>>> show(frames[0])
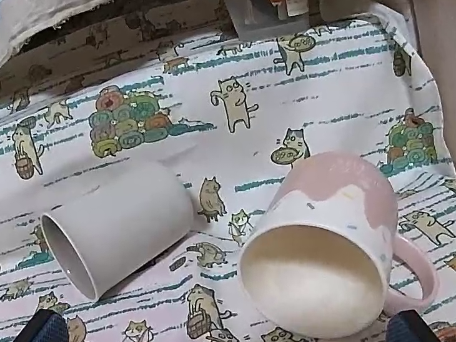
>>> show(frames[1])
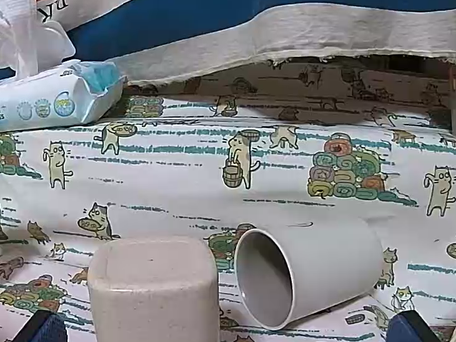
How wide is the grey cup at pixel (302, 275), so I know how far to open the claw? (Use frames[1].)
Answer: In reality, the grey cup at pixel (302, 275) is 7.1 centimetres wide.
